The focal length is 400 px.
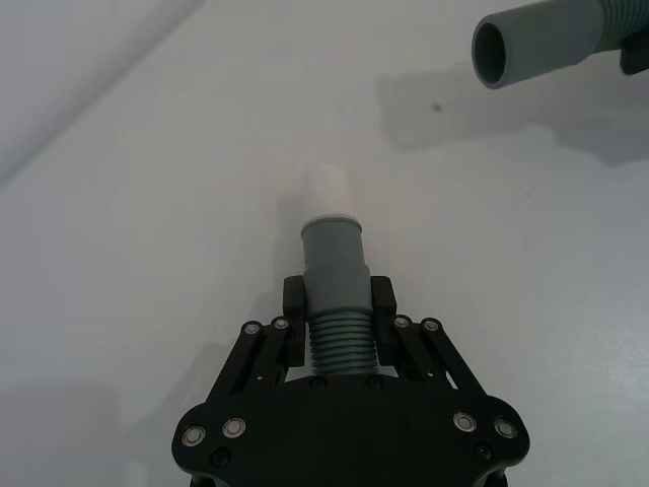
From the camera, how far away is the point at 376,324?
14.4cm

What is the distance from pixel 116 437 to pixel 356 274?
10.5cm

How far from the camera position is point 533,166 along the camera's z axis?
0.679ft

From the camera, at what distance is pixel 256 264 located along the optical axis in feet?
0.583

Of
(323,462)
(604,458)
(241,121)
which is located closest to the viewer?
(323,462)

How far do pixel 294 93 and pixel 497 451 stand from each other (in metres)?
0.193

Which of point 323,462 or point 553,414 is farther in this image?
point 553,414

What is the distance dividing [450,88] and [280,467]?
0.701 ft

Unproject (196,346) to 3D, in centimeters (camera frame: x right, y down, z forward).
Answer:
(-5.1, 4.0, 15.8)

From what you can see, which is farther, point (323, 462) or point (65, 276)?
point (65, 276)

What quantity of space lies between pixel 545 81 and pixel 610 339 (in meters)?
0.149

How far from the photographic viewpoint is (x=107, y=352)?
0.504 ft

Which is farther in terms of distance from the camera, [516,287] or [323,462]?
[516,287]

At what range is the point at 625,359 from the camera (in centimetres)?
16.7

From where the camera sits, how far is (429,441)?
91 millimetres

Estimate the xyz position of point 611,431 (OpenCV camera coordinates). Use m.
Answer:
(0.113, 0.073, 0.155)

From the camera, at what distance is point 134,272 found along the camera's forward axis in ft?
0.554

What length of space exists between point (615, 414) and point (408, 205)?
0.120 meters

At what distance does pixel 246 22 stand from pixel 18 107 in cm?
13.2

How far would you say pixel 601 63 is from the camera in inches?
9.37

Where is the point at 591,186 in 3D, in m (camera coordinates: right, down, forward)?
(0.138, -0.030, 0.203)

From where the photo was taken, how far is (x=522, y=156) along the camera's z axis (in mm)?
209

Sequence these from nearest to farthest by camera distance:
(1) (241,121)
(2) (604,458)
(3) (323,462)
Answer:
(3) (323,462), (2) (604,458), (1) (241,121)
